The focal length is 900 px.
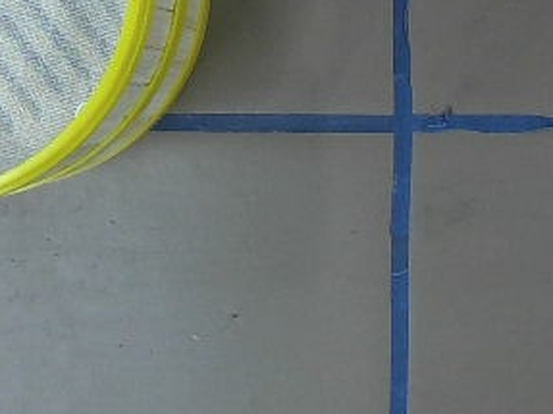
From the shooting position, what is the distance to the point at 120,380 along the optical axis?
530mm

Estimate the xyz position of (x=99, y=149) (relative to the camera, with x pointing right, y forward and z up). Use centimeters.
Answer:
(-8.3, 43.7, 2.8)

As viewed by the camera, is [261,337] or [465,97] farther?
[261,337]

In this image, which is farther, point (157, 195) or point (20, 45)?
point (157, 195)

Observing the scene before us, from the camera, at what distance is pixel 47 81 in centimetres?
42.0

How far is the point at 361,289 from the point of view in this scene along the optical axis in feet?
1.66

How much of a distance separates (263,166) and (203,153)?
0.111 ft

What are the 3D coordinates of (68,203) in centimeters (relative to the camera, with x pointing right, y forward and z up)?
(-11.5, 51.9, 0.2)

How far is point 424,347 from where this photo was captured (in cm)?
50.7

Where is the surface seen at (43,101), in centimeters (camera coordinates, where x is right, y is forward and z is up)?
(-10.5, 42.2, 4.8)

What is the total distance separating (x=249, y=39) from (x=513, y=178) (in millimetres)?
165

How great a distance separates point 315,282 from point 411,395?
0.09 m

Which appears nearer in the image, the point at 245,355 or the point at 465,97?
the point at 465,97

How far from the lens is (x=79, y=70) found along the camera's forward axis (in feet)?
1.37

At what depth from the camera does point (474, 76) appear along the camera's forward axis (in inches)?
19.01

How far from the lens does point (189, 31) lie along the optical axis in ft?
1.52

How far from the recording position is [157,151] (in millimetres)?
510

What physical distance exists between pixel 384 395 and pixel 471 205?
12.0 cm

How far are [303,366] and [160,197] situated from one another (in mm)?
125

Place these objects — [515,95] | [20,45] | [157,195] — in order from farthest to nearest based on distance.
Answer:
[157,195] → [515,95] → [20,45]

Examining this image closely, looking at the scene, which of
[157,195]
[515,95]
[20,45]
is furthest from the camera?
[157,195]

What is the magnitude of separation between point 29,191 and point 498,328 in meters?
0.27

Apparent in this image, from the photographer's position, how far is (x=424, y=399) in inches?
20.12
